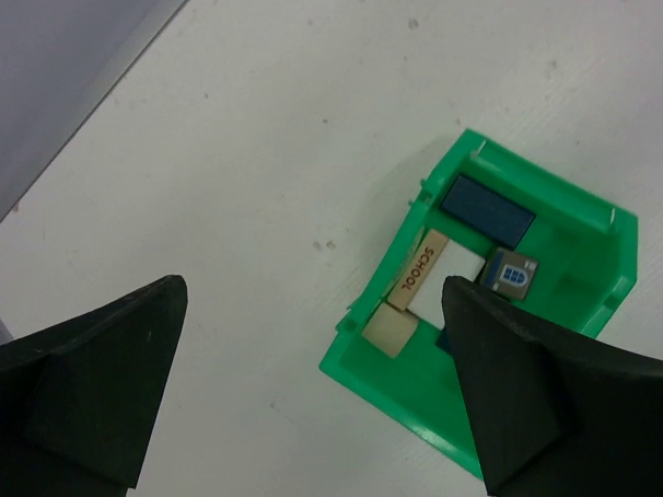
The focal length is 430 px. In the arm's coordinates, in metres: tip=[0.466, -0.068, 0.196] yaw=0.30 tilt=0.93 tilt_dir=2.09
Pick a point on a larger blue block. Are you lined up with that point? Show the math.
Larger blue block: at (499, 218)
Spot straight below the gripper: (371, 289)
Offset right in the picture: about 0.080 m
Offset up in the picture: about 0.046 m
Picture right, in the arm's axes = (cos(yaw), sin(yaw)) = (cos(0.30), sin(0.30)) = (0.955, 0.296)
Picture up, in the arm's axes = (-sin(yaw), cos(yaw)) = (-0.296, 0.955)
Move = offset right * picture right + offset up * picture up = 0.080 * (0.955, 0.296) + 0.046 * (-0.296, 0.955) = (0.063, 0.068) m
New position = tip + move = (0.466, -0.068) + (0.063, 0.068) = (0.529, 0.000) m
Distance to move = sqrt(0.063^2 + 0.068^2) = 0.093 m
Lined up (within 0.02 m)? 0.093 >= 0.02, so no
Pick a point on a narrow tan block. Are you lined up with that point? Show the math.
Narrow tan block: at (433, 242)
Spot straight below the gripper: (371, 289)
Offset right in the picture: about 0.035 m
Offset up in the picture: about 0.030 m
Picture right, in the arm's axes = (cos(yaw), sin(yaw)) = (cos(0.30), sin(0.30)) = (0.955, 0.296)
Picture up, in the arm's axes = (-sin(yaw), cos(yaw)) = (-0.296, 0.955)
Move = offset right * picture right + offset up * picture up = 0.035 * (0.955, 0.296) + 0.030 * (-0.296, 0.955) = (0.025, 0.039) m
New position = tip + move = (0.466, -0.068) + (0.025, 0.039) = (0.491, -0.029) m
Distance to move = sqrt(0.025^2 + 0.039^2) = 0.046 m
Lined up (within 0.02 m)? 0.046 >= 0.02, so no
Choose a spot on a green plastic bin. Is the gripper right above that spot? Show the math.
Green plastic bin: at (582, 239)
Spot straight below the gripper: (371, 289)
Offset right in the picture: about 0.135 m
Offset up in the picture: about 0.031 m
Picture right, in the arm's axes = (cos(yaw), sin(yaw)) = (cos(0.30), sin(0.30)) = (0.955, 0.296)
Picture up, in the arm's axes = (-sin(yaw), cos(yaw)) = (-0.296, 0.955)
Move = offset right * picture right + offset up * picture up = 0.135 * (0.955, 0.296) + 0.031 * (-0.296, 0.955) = (0.120, 0.070) m
New position = tip + move = (0.466, -0.068) + (0.120, 0.070) = (0.586, 0.002) m
Distance to move = sqrt(0.120^2 + 0.070^2) = 0.139 m
Lined up (within 0.02 m)? 0.139 >= 0.02, so no
